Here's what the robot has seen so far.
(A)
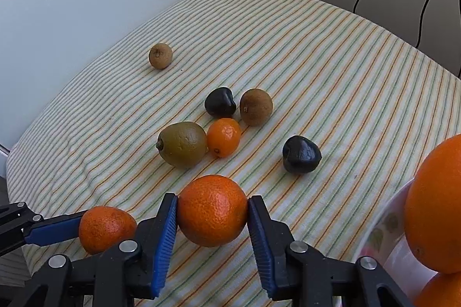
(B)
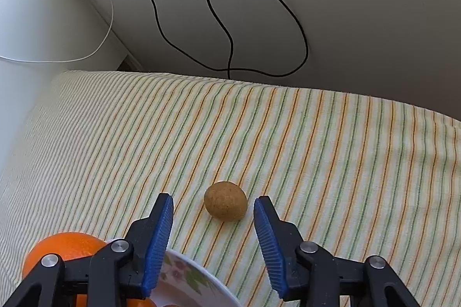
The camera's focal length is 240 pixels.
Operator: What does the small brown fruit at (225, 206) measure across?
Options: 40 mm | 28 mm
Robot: 28 mm
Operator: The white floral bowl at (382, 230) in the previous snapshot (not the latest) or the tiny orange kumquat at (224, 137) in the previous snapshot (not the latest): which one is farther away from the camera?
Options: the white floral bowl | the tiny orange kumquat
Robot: the tiny orange kumquat
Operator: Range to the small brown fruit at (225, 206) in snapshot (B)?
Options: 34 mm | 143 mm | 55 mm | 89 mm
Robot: 143 mm
